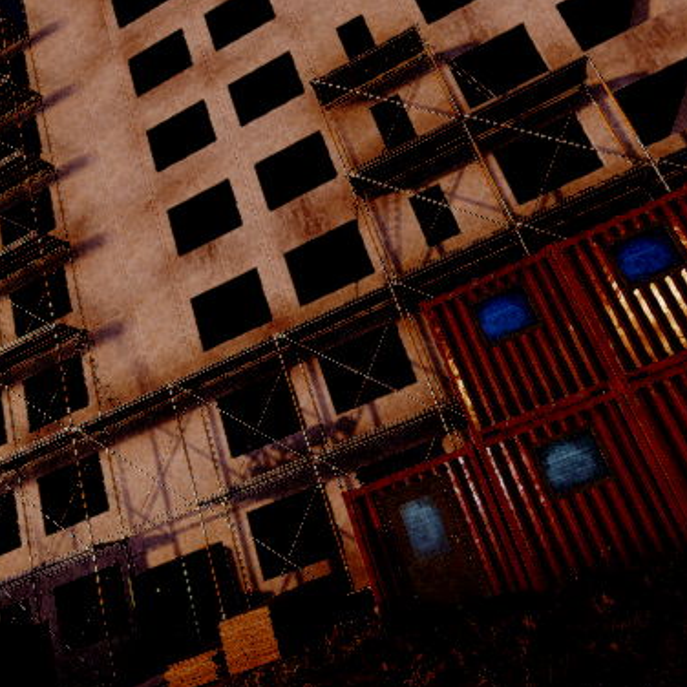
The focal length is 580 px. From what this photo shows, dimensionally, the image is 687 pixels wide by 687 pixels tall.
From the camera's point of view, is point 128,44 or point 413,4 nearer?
point 413,4

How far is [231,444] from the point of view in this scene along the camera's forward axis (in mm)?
20485

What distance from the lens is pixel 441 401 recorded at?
1810 centimetres

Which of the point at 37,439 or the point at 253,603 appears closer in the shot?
the point at 253,603

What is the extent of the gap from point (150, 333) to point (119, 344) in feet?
4.63

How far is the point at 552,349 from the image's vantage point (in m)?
9.65

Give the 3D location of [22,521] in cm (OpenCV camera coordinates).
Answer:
(-1194, 661, 2257)

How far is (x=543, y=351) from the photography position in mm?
9723

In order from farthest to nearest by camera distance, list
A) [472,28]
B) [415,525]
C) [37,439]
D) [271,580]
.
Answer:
[37,439] → [472,28] → [271,580] → [415,525]

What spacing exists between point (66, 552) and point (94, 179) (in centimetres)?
1475

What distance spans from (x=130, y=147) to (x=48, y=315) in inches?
347

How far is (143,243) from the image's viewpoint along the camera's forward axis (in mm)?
23224

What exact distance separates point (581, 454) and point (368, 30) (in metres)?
20.7

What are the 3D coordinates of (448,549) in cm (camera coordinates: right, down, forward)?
(173, 333, 963)

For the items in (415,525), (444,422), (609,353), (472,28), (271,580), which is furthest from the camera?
(472,28)

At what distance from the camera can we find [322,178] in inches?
996

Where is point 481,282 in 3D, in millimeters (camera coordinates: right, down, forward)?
(2461, -1096, 10261)

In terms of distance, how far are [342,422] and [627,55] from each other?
15.0 m

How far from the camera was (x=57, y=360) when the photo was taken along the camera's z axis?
2353 centimetres

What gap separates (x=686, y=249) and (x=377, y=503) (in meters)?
6.60

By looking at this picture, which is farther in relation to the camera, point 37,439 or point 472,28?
point 37,439

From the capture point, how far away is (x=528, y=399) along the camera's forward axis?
9.67 m

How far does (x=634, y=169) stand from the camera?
675 inches
